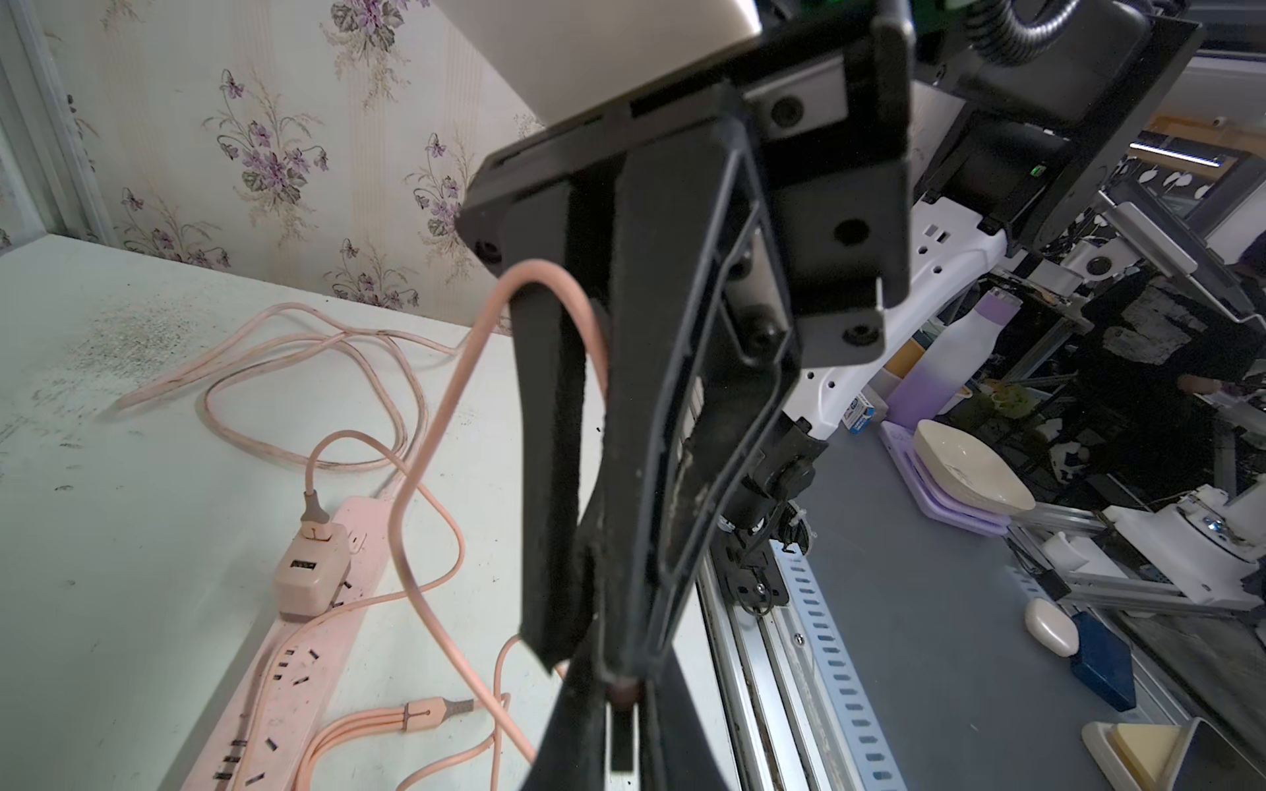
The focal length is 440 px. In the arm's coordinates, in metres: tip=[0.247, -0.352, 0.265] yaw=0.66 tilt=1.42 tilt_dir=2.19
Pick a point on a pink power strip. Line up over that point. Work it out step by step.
Pink power strip: pixel (305, 673)
Going straight down, the gripper lands at: (626, 641)
Gap right in the picture ≈ -0.131 m
Gap up in the picture ≈ 0.070 m, after correcting for the viewing angle (in raw pixels, the point is below the landing spot)
Picture right, in the arm's axes = (cos(yaw), sin(yaw)) = (cos(0.66), sin(0.66)) = (0.790, 0.613)
Picture up, in the arm's axes = (-sin(yaw), cos(yaw)) = (-0.613, 0.790)
Move = gap right · picture right + gap up · picture up = -0.131 · (0.790, 0.613) + 0.070 · (-0.613, 0.790) = (-0.146, -0.025) m
Goal = tip + move = (0.247, -0.352) + (-0.146, -0.025) = (0.101, -0.377) m
Length of the move = √((-0.146)² + (-0.025)²) = 0.148 m
Lined up already (within 0.02 m)? 0.148 ≥ 0.02, so no
